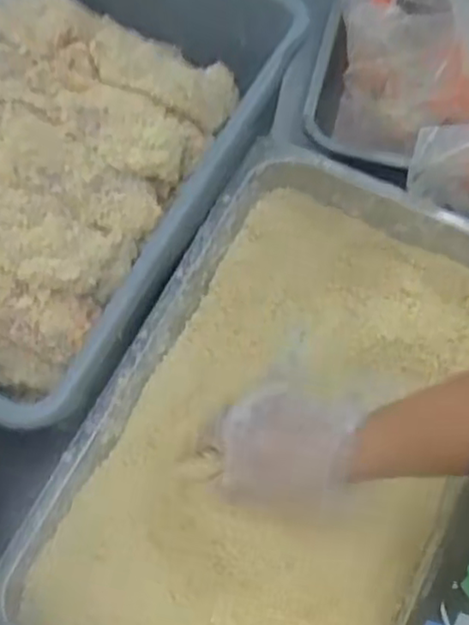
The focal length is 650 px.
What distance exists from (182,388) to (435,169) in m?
0.309

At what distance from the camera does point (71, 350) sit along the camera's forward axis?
0.545 m

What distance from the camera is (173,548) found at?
540mm

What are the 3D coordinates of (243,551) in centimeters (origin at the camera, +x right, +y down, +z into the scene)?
(0.7, 20.3, 52.6)

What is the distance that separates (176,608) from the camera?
0.515m

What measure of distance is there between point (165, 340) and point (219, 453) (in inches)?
5.11

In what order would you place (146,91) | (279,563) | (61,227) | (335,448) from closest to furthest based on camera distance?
1. (335,448)
2. (279,563)
3. (61,227)
4. (146,91)

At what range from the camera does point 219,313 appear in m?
0.652

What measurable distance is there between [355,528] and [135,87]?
0.430 meters

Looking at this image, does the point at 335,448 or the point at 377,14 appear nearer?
the point at 335,448

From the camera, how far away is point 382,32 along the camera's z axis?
2.281 feet

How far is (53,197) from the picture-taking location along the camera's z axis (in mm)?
586

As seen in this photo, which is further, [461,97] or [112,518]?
[461,97]

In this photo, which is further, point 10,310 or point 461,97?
point 461,97

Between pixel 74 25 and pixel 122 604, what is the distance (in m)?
0.511

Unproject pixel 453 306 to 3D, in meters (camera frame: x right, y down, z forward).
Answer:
(0.218, -0.004, 0.646)

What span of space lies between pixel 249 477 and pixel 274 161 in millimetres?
321

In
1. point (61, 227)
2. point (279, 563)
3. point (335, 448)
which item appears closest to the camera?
point (335, 448)

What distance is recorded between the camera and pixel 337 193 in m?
0.673

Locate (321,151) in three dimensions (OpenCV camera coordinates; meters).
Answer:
(0.090, -0.152, 0.691)

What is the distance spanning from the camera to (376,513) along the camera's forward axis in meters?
0.535

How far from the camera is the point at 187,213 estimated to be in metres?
0.587

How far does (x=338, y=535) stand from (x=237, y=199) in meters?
0.334
